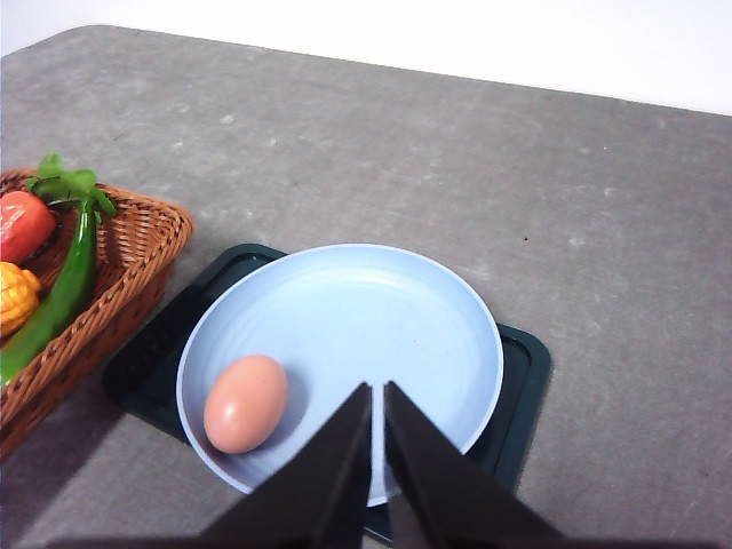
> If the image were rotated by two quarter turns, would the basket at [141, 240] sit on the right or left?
right
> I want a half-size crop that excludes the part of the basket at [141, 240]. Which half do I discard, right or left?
left
